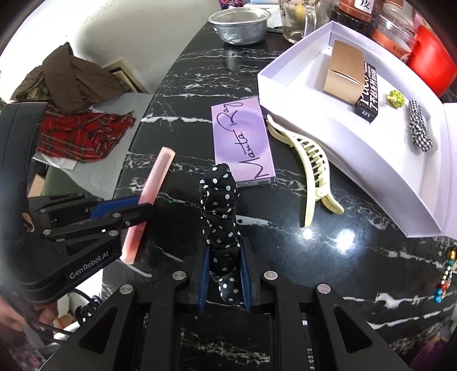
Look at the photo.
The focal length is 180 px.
* **the purple card_width (m):** 0.05
* **the purple card/the black polka-dot scrunchie near <219, 192> farther from lens:** purple card
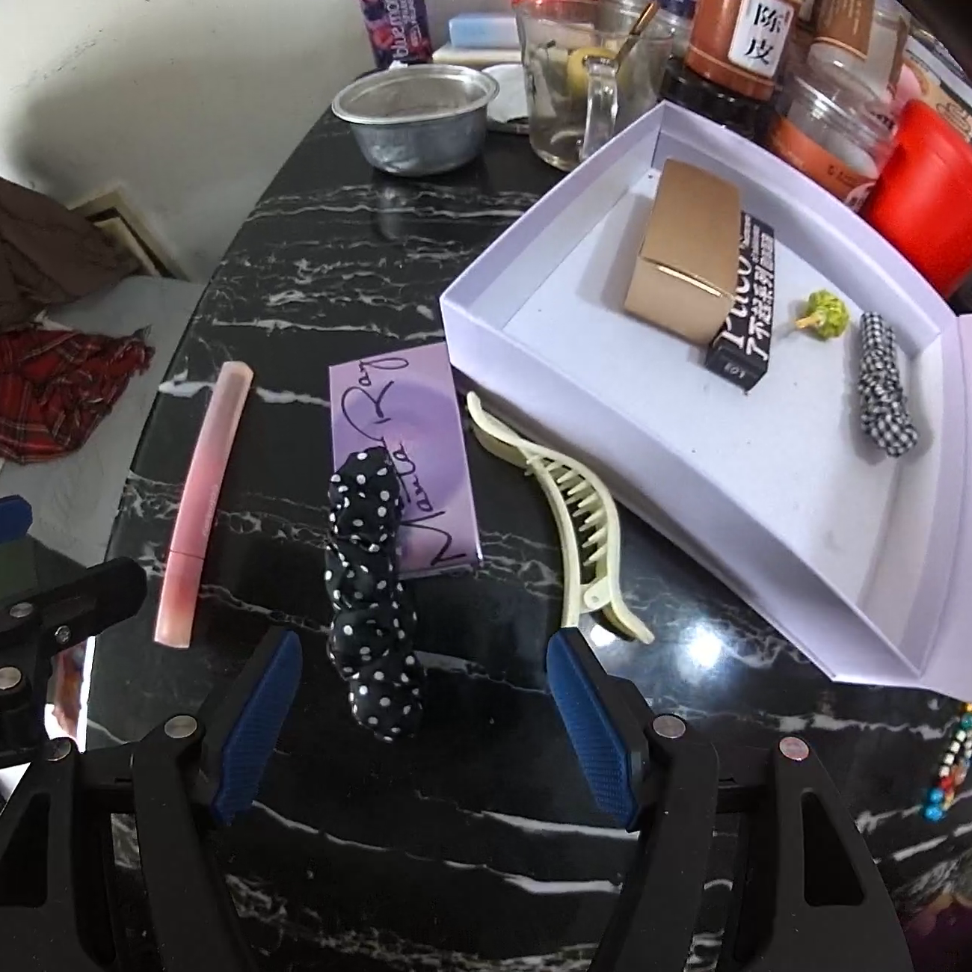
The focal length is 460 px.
* **the dotted scrunchie near <373, 622>/the purple box near <394, 399> farther from lens:** purple box
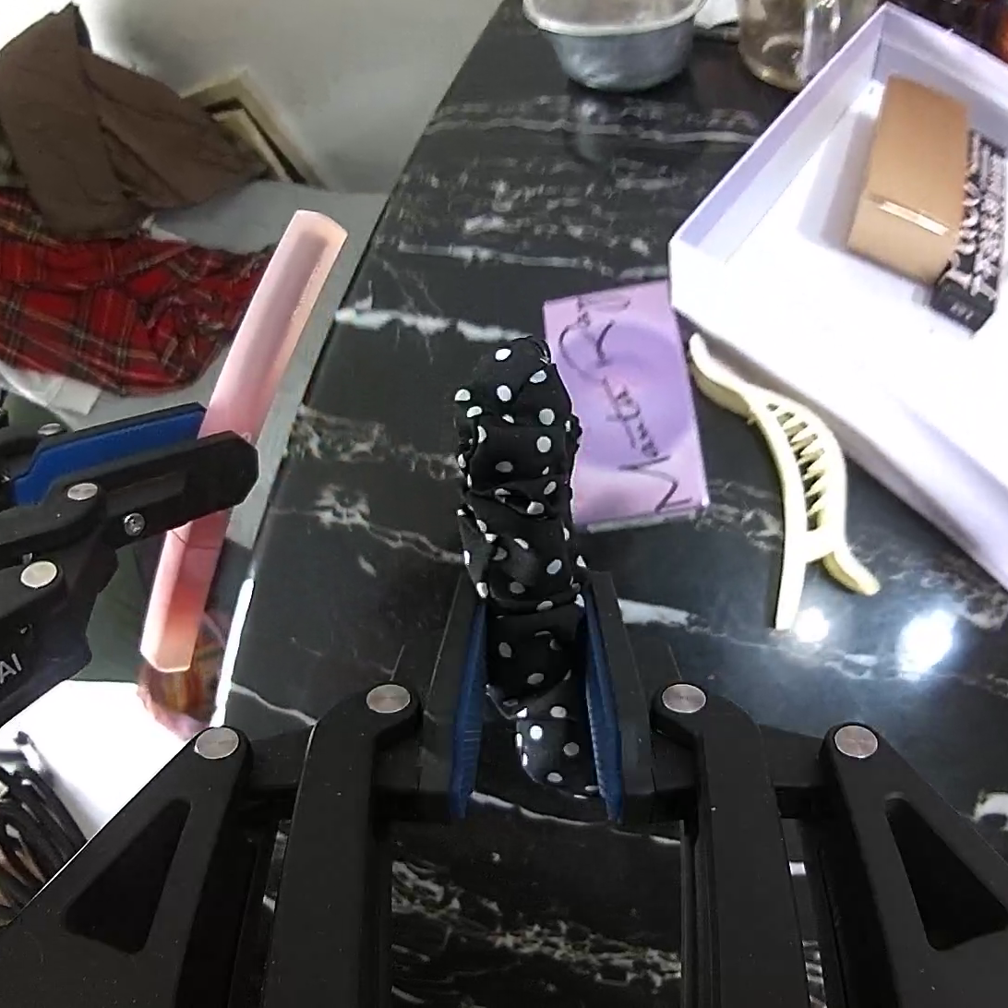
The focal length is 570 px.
* **the black polka-dot scrunchie near <513, 410>/the purple card farther from lens:** purple card
